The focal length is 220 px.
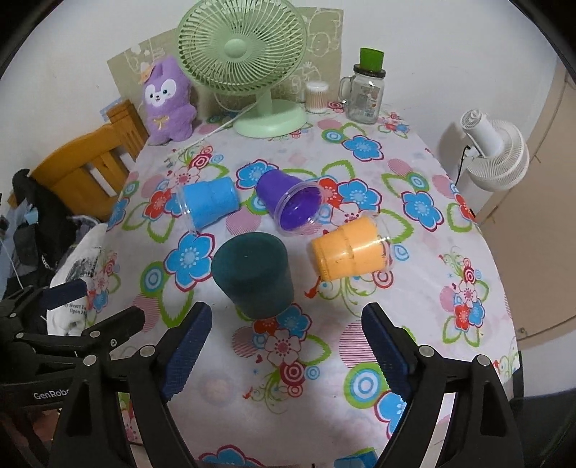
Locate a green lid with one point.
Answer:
(371, 59)

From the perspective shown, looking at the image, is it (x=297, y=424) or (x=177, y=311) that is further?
(x=177, y=311)

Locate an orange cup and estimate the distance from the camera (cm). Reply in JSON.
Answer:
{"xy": [350, 247], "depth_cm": 22.6}

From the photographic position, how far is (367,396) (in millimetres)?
197

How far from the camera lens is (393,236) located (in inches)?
11.66

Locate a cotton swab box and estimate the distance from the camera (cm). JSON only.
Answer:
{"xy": [316, 94], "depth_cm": 43.3}

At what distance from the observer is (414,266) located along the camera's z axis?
27.1cm

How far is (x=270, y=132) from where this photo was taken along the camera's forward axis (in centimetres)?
42.5

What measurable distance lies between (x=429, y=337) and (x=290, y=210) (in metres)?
0.259

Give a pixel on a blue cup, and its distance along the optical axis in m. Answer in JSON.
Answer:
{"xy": [208, 206], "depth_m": 0.282}

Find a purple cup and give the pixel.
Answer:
[291,201]

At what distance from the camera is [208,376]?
0.219 meters

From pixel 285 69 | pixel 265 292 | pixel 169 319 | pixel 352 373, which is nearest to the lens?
pixel 265 292

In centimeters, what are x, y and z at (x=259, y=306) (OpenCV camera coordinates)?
(-2.5, 5.5, 19.8)

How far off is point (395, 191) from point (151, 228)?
426 mm

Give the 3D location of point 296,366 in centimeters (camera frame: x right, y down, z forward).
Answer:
(1.2, 13.5, 22.3)

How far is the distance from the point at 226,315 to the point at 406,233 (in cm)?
27.7

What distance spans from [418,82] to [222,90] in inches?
22.39

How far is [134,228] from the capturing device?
1.104 feet

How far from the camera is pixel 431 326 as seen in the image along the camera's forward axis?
8.99 inches

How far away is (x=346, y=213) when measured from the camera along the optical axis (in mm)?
321

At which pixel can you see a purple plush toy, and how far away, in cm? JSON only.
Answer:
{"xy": [166, 104], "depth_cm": 37.7}

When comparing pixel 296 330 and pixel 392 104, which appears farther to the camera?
pixel 392 104
